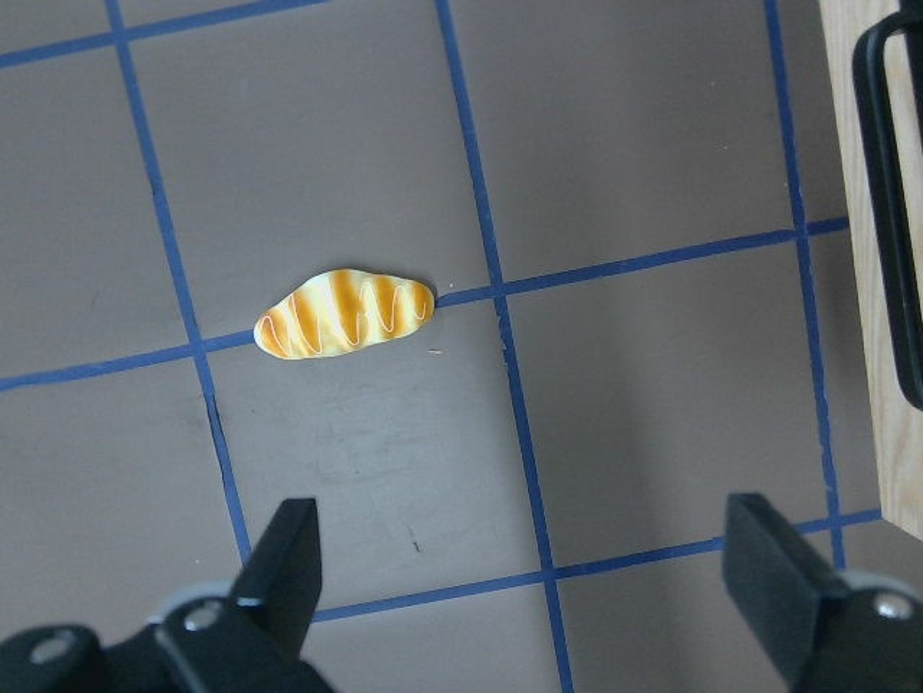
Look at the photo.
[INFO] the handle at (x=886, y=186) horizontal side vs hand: right
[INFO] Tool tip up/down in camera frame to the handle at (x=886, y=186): up
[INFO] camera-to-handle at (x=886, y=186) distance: 0.30 meters
